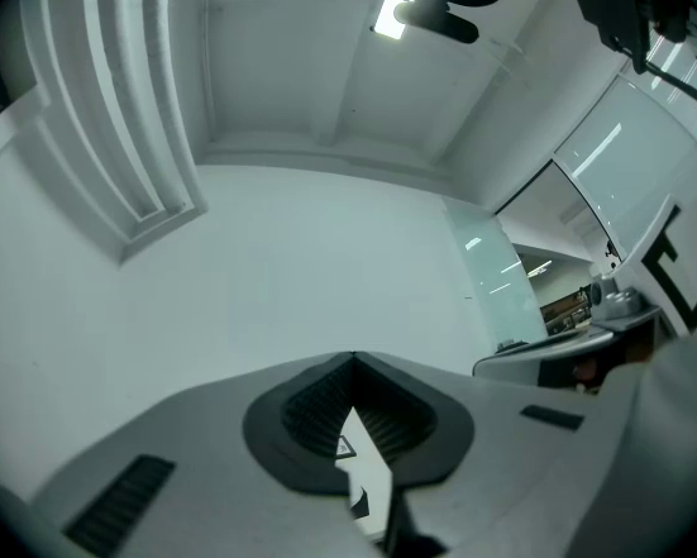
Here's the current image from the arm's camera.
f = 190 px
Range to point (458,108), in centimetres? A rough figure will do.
147 cm.
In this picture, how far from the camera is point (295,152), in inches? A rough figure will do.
63 in.
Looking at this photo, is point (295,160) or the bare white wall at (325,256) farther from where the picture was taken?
Point (295,160).
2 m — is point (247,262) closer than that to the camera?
Yes.
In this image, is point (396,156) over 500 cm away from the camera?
No.
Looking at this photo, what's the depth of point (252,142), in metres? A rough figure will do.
1.46 m.
